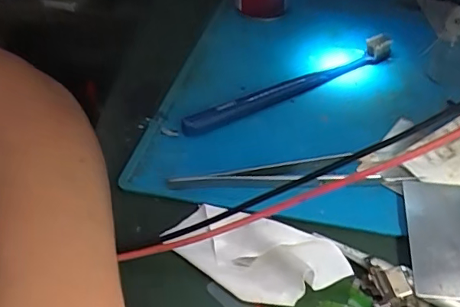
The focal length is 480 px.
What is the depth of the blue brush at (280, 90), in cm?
34.5
